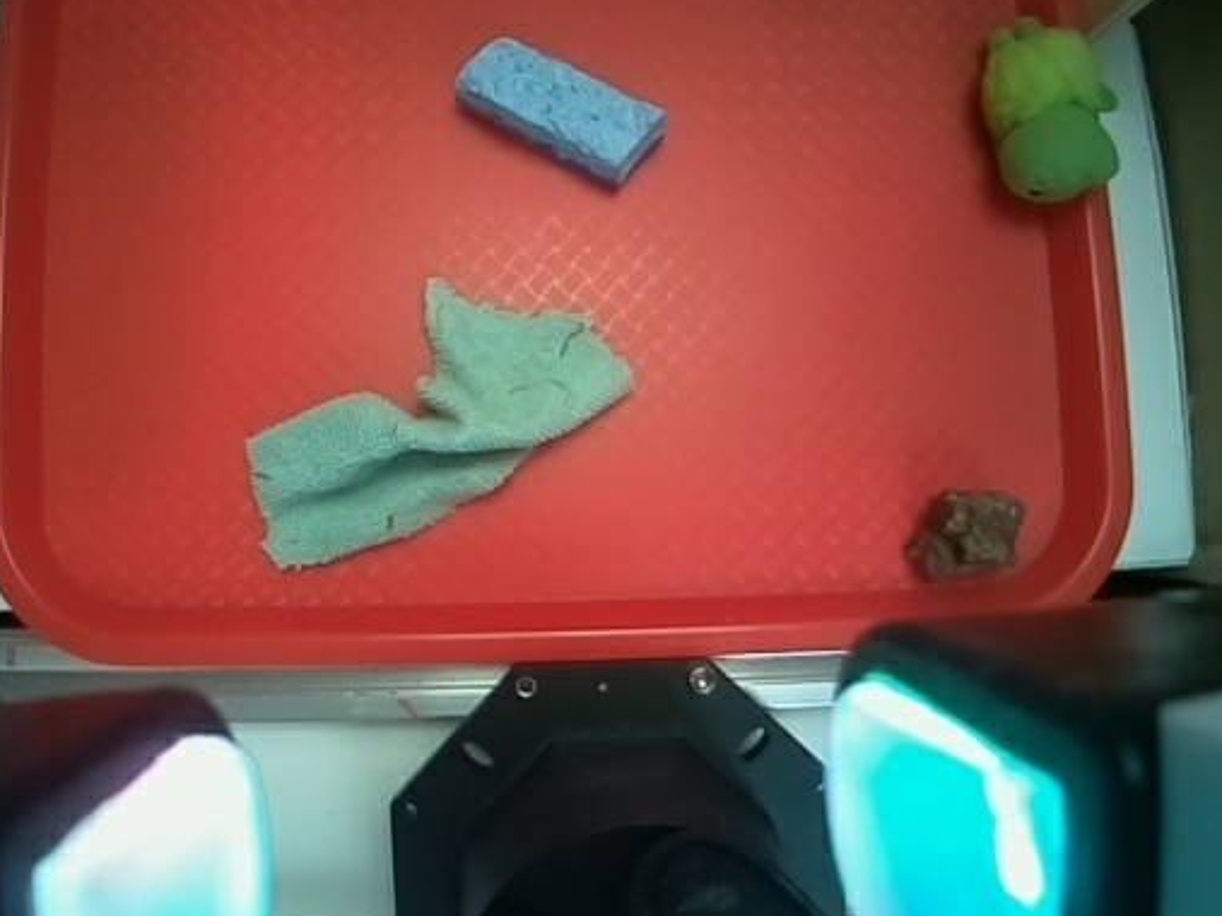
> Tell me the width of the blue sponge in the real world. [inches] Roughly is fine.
About 1 in.
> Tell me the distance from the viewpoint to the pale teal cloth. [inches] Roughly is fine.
10 in or so.
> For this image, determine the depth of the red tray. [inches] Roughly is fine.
It's about 11 in away.
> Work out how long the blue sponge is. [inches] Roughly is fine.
Roughly 3 in at its longest.
